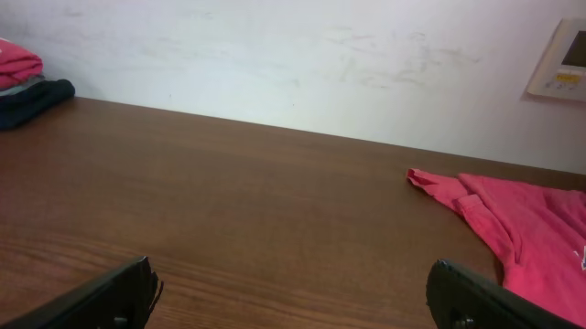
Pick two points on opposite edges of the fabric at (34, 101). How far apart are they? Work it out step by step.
Actual span ≈ 5.2 cm
Edge pixels: (29, 88), (39, 114)
Apparent span = sqrt((39 - 29)^2 + (114 - 88)^2) = 28 px
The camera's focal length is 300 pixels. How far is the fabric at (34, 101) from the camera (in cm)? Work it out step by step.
Depth = focal length * actual span / apparent span = 300 * 5.2 / 28 = 55.7 cm
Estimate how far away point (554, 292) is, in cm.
31.1
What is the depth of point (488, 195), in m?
0.439
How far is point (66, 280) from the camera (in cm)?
26.7
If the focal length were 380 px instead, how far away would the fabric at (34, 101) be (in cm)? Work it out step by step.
Depth = focal length * actual span / apparent span = 380 * 5.2 / 28 = 70.6 cm
